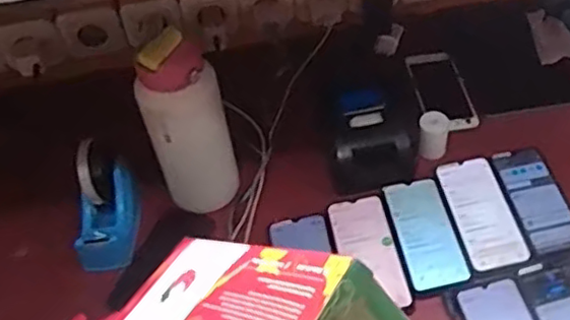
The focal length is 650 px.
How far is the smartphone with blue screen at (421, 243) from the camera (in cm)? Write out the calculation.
Edge pixels: (412, 182), (445, 288)
Actual span: about 13.8 cm
Span in pixels = sqrt((445 - 412)^2 + (288 - 182)^2) = 111 px
Distance from the camera = focal length * actual span / span in pixels = 650 * 13.8 / 111 = 80.8 cm
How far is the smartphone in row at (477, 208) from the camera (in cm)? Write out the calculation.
Edge pixels: (462, 162), (504, 268)
Actual span: about 14.5 cm
Span in pixels = sqrt((504 - 462)^2 + (268 - 162)^2) = 114 px
Distance from the camera = focal length * actual span / span in pixels = 650 * 14.5 / 114 = 82.7 cm
